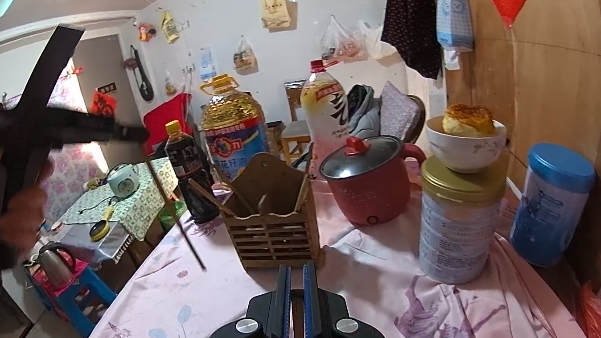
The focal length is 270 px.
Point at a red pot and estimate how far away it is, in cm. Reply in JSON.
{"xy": [365, 173], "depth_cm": 45.1}
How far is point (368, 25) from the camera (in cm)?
200.6
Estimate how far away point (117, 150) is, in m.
2.48
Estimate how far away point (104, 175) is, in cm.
225.7
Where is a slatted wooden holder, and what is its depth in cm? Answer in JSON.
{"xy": [273, 236], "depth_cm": 44.8}
